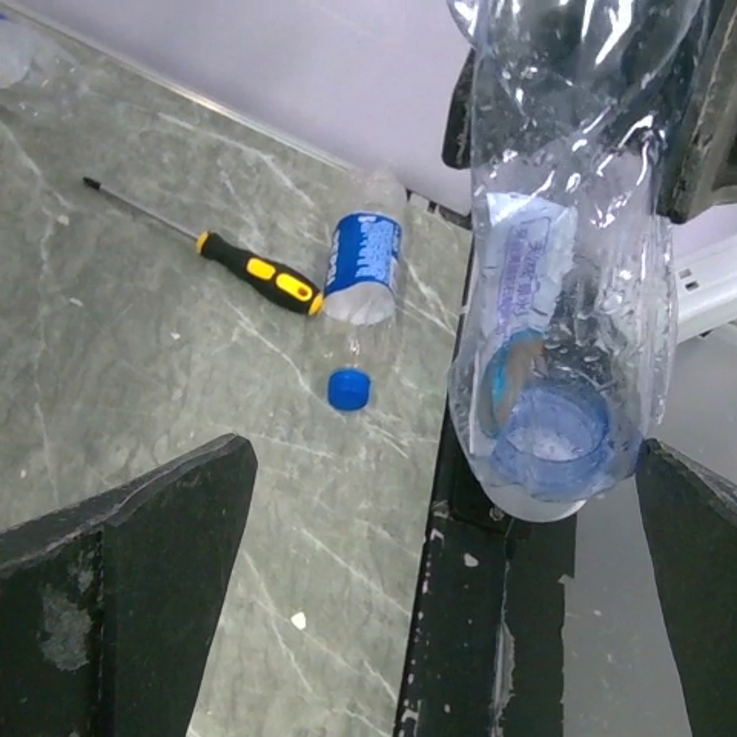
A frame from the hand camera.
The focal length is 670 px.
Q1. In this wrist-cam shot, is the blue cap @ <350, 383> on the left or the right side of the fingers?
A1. Left

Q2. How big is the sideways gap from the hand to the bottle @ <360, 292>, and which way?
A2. 82 mm left

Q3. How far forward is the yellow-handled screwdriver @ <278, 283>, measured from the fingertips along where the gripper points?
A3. Roughly 292 mm

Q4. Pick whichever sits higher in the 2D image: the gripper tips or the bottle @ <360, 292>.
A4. The bottle @ <360, 292>

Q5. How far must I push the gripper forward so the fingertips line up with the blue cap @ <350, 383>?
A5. Roughly 215 mm

